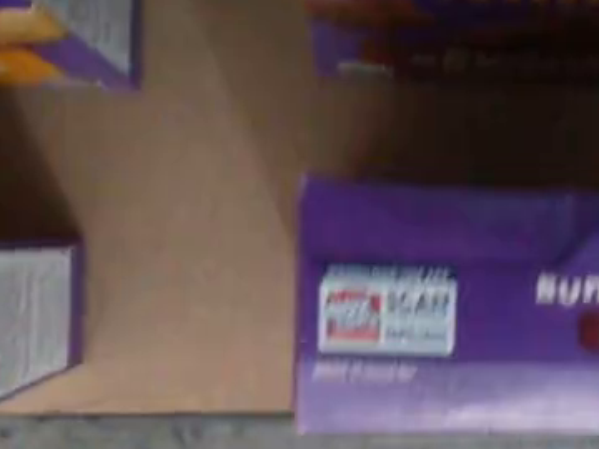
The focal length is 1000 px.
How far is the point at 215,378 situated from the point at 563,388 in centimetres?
22.5

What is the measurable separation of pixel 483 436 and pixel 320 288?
0.291m

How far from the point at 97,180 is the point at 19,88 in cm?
4.5

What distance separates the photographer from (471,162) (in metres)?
0.383

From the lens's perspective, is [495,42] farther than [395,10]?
Yes

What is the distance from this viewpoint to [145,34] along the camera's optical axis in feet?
1.278

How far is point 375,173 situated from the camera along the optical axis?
38.5cm

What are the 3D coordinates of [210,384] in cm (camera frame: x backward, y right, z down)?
(-38.8, -3.4, 6.1)

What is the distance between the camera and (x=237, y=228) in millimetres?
388

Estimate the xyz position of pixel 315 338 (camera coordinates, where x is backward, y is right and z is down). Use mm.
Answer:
(-183, 3, 21)

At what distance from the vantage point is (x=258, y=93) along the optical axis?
38.8 centimetres

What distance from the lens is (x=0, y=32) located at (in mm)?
287

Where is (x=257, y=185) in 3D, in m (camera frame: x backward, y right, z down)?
(-0.388, -0.016, -0.015)

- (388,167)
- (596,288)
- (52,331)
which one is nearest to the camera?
(596,288)

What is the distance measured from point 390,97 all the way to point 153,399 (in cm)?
14.7

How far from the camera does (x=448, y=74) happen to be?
359 mm

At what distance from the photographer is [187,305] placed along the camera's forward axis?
0.388 meters

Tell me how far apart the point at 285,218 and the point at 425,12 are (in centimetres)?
13.9

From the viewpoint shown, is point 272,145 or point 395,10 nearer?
point 395,10

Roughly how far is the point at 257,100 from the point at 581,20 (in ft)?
0.506

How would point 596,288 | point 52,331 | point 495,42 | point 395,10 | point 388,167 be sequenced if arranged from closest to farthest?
point 596,288 < point 395,10 < point 495,42 < point 52,331 < point 388,167

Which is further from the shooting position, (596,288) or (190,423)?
(190,423)

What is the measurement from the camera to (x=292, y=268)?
0.386 metres
